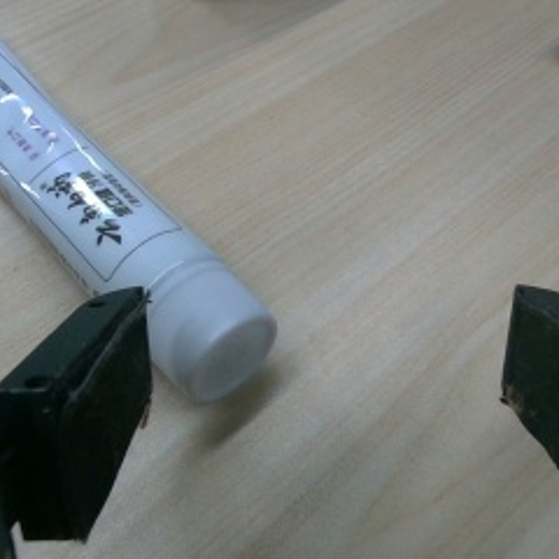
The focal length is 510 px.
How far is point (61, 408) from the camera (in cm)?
6.4
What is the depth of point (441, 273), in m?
0.145
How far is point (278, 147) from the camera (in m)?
0.176
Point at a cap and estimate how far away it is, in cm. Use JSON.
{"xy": [210, 322], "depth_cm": 11.0}
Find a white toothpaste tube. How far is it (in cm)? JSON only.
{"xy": [122, 241], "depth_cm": 12.0}
